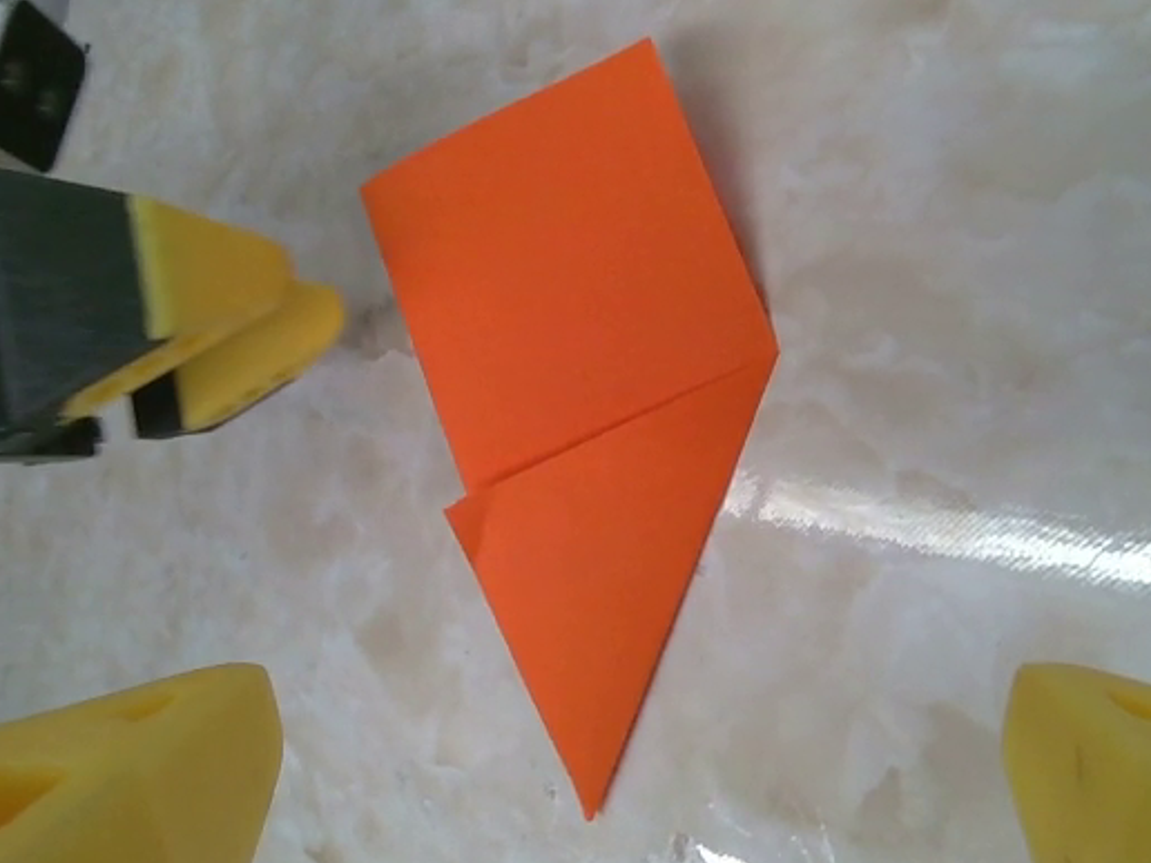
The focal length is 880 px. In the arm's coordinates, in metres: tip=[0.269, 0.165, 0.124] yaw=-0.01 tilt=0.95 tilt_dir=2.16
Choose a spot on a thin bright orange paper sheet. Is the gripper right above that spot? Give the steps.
Thin bright orange paper sheet: pixel (596, 344)
Going straight down, the gripper lands at: (979, 669)
Gap right in the image ≈ -0.084 m
Gap up in the image ≈ 0.081 m
Image right, in the arm's axes = (cos(yaw), sin(yaw)) = (cos(-0.01), sin(-0.01)) = (1.000, -0.010)
Image up, in the arm's axes = (-sin(yaw), cos(yaw)) = (0.010, 1.000)
Move = gap right * image right + gap up * image up = -0.084 * (1.000, -0.010) + 0.081 * (0.010, 1.000) = (-0.083, 0.082) m
Target = tip + move = (0.269, 0.165) + (-0.083, 0.082) = (0.186, 0.247) m
Distance to move = sqrt((-0.083)^2 + 0.082^2) = 0.117 m
Lined up (within 0.02 m)? 0.117 >= 0.02, so no
